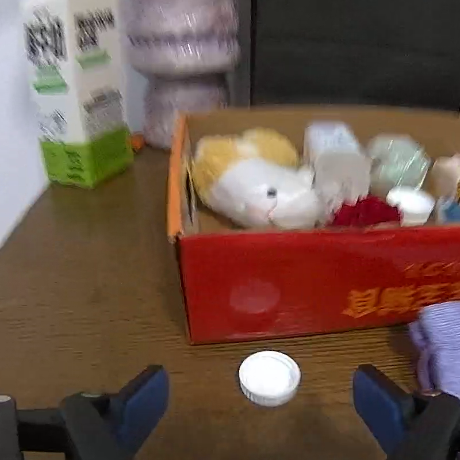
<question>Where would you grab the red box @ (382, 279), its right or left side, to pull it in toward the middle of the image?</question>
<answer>left</answer>
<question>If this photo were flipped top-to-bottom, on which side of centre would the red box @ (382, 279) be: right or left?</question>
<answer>right</answer>
